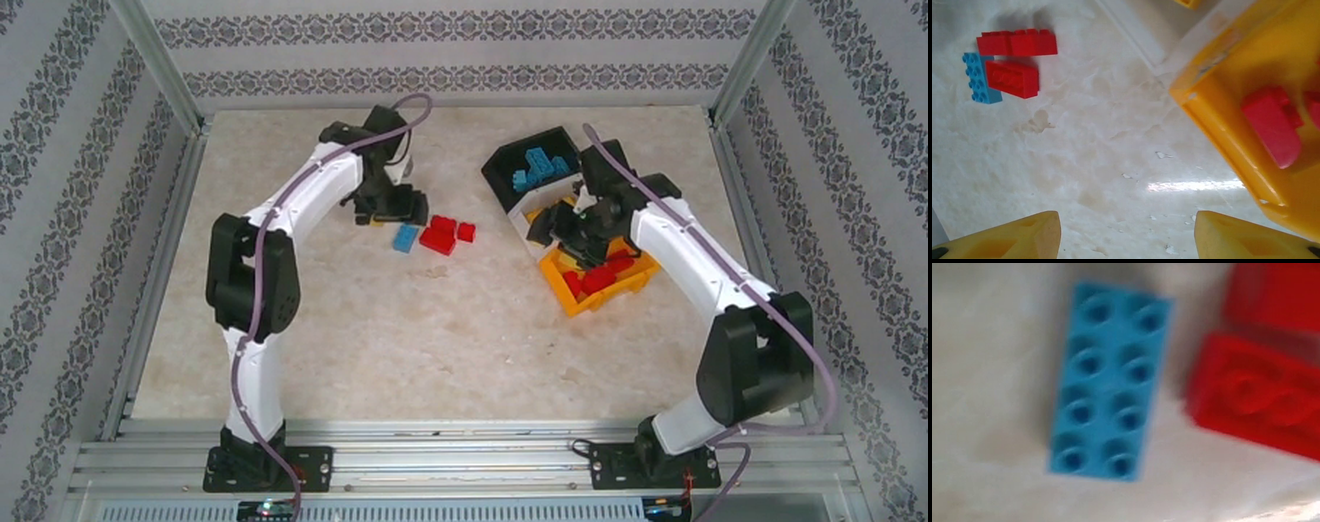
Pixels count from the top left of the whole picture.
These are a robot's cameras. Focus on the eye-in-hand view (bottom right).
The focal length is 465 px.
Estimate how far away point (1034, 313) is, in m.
0.159
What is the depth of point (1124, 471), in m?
0.159
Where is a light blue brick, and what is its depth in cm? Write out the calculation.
Position in the image: (1111, 379)
Endpoints: (1094, 478), (1124, 286)
Size in the image = sqrt((1124 - 1094)^2 + (478 - 286)^2) = 194 px
Real size: about 6.4 cm
Distance from the camera = focal length * real size / size in the image = 465 * 6.4 / 194 = 15.3 cm
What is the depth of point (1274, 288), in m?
0.139
